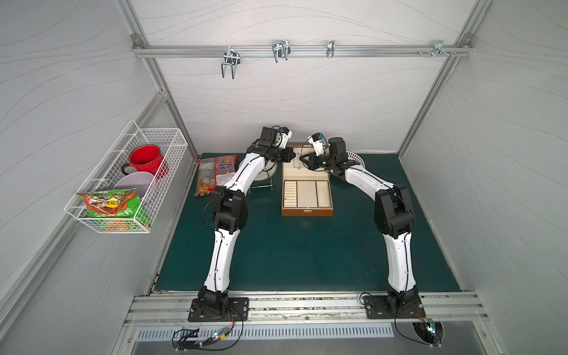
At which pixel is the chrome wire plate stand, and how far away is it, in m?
(271, 185), 1.068 m
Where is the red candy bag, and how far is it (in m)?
(213, 172), 1.095 m
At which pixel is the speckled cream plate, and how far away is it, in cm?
(269, 169), 90.4 cm
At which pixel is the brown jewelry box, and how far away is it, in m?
(306, 192), 0.999 m
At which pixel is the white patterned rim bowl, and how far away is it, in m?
(351, 156), 1.201 m
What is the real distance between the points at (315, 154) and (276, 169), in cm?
23.5
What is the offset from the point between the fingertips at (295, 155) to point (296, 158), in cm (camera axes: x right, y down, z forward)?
0.3, 1.3, 0.8
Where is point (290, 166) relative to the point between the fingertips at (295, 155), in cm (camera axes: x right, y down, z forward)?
-2.4, 5.2, 4.2
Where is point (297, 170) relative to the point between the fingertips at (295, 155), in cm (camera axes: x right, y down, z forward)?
1.0, 6.7, 5.0
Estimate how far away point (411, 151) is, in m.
1.205
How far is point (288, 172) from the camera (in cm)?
104.8
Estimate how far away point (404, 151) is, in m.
1.233
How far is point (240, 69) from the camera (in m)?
0.891
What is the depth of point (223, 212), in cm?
63.7
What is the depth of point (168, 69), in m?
0.890
